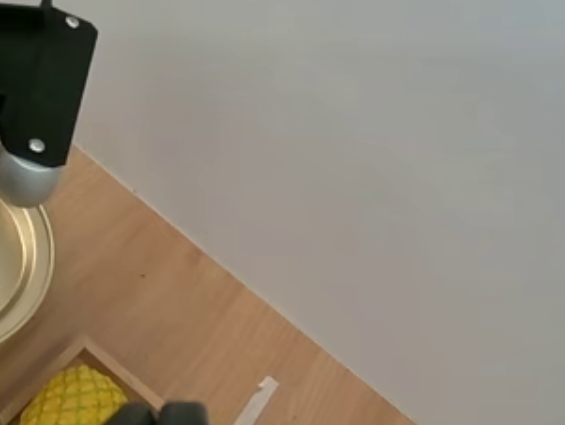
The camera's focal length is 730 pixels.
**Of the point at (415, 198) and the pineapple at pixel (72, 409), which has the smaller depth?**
the pineapple at pixel (72, 409)

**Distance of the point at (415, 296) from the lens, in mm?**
532 mm

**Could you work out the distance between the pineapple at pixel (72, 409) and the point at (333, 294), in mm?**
231 mm

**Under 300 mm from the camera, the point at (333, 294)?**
no

